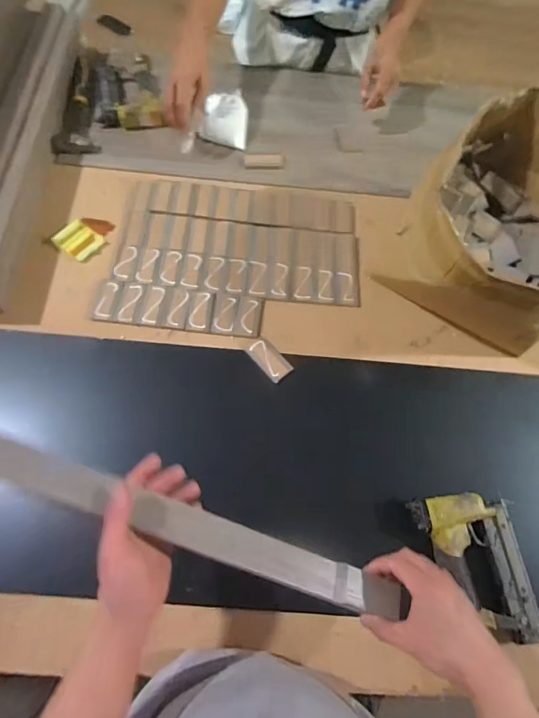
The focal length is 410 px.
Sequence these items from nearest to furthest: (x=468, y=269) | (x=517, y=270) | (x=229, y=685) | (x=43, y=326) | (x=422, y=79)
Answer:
(x=229, y=685) < (x=468, y=269) < (x=517, y=270) < (x=43, y=326) < (x=422, y=79)

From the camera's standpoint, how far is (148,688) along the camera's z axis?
0.454 metres

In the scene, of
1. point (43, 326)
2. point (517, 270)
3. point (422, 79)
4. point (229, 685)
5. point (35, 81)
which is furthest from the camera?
point (422, 79)

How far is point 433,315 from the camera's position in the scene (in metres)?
0.725

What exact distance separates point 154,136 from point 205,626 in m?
0.887

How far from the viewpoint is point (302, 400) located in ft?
2.316

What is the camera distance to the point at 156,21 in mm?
1758

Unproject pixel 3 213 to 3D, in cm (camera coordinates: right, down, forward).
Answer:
(-45.1, -24.7, 69.4)

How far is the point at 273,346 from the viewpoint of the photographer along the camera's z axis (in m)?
0.691

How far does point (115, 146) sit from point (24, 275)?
0.340 metres

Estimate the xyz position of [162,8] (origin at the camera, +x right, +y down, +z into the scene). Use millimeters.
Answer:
(-469, -1534, 1788)

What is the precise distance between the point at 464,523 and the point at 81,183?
895mm

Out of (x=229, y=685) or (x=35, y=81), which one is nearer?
(x=229, y=685)

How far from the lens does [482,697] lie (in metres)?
0.374

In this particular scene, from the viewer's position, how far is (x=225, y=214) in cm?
80.1

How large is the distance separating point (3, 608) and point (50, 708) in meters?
0.391

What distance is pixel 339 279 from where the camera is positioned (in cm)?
74.6

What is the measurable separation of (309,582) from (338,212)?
2.153 ft

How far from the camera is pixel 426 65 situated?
5.973 feet

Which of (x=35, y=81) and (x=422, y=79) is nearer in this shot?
(x=35, y=81)

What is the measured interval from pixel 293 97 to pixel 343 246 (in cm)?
41.4

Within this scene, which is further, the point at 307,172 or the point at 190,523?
the point at 307,172

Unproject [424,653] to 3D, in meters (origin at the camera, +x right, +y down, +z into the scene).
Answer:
(0.157, 0.299, 0.415)
